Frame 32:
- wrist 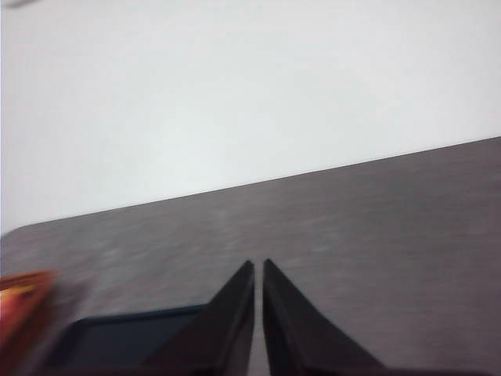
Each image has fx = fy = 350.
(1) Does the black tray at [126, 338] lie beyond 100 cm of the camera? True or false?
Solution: False.
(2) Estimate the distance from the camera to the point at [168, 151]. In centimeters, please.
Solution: 79.0 cm.
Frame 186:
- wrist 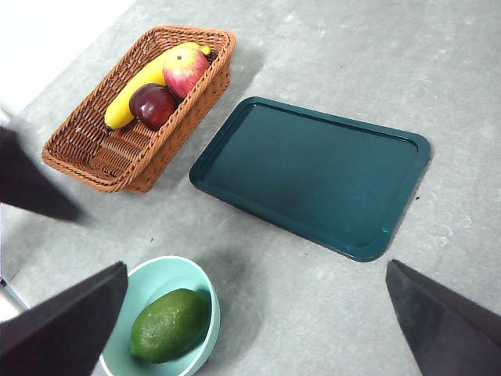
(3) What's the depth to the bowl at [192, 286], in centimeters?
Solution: 37.8 cm.
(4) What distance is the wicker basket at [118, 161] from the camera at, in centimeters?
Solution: 52.3 cm.
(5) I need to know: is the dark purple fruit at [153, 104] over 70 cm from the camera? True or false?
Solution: False.
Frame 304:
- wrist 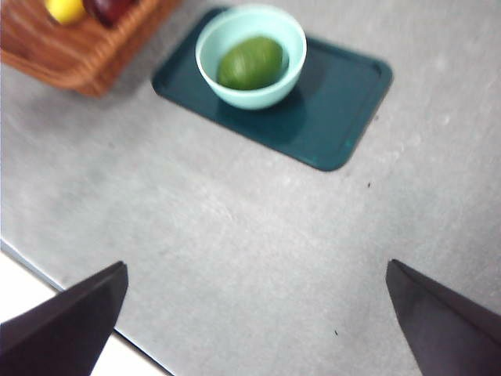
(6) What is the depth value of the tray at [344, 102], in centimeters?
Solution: 41.3 cm.
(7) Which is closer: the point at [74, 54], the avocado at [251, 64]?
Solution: The avocado at [251, 64].
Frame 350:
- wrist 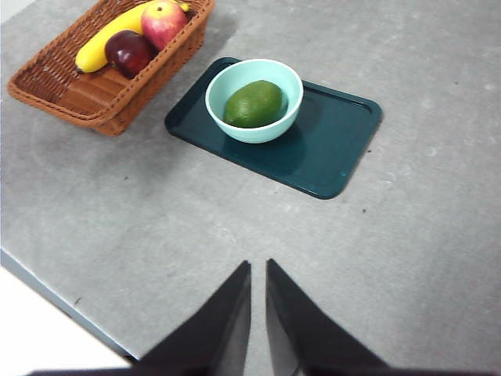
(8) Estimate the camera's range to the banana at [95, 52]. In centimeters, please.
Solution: 51.9 cm.
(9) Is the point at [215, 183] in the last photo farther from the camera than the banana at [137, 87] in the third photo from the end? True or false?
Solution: False.
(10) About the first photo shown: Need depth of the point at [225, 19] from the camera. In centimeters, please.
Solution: 65.7 cm.
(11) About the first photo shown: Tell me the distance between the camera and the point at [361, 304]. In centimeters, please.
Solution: 41.2 cm.
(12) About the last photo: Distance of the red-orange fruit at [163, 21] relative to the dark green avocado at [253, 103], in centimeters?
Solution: 20.7 cm.
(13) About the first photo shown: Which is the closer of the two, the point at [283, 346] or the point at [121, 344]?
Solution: The point at [283, 346].
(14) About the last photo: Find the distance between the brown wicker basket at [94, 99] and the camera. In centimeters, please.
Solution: 53.0 cm.
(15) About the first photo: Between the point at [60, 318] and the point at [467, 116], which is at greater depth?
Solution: The point at [467, 116].
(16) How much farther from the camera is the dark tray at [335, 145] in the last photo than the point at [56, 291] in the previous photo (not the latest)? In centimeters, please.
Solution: 8.4 cm.
